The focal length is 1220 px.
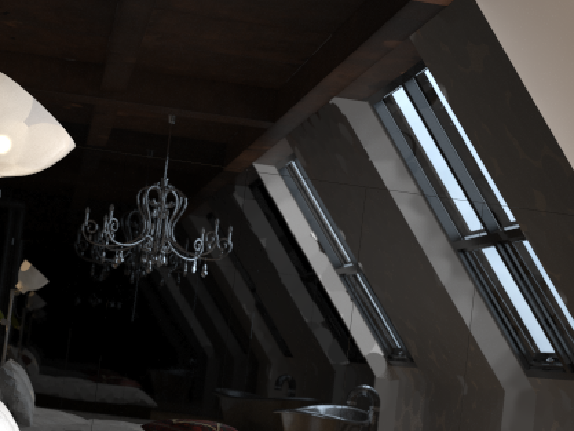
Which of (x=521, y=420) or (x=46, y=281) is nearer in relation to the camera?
(x=46, y=281)

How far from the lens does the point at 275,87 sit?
6710mm

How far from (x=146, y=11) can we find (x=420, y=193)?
179 cm

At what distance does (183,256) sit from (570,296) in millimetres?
2157

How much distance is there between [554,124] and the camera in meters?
6.93

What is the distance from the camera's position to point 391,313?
6.72 meters

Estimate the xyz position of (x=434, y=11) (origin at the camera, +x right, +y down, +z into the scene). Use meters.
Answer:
(0.80, -1.12, 6.93)

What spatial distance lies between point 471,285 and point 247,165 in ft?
4.58

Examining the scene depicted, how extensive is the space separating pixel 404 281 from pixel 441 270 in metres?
0.22

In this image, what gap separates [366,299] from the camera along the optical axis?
22.0 feet

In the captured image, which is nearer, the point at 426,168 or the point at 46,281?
the point at 46,281

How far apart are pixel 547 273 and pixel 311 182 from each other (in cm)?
140

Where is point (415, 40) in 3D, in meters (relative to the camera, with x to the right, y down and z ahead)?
(0.70, -0.96, 6.89)

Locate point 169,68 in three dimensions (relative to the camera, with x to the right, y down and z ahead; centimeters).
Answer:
(-63, -80, 660)

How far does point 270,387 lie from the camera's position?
654 centimetres

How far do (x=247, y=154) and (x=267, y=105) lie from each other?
296 millimetres

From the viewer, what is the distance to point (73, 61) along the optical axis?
6501 millimetres

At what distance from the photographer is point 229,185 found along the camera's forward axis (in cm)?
660

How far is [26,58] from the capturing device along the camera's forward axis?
645 centimetres

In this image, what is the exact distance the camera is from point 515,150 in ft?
22.8
